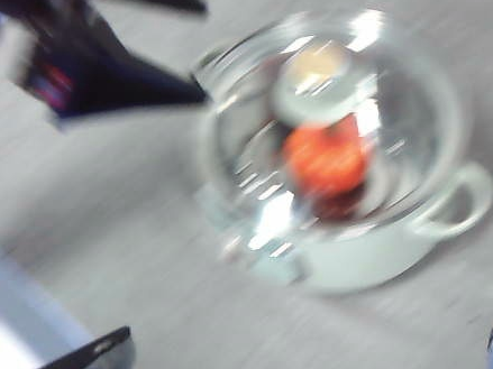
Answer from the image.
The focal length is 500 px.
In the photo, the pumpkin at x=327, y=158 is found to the right of the gripper.
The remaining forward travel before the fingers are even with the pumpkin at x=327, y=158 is 342 mm.
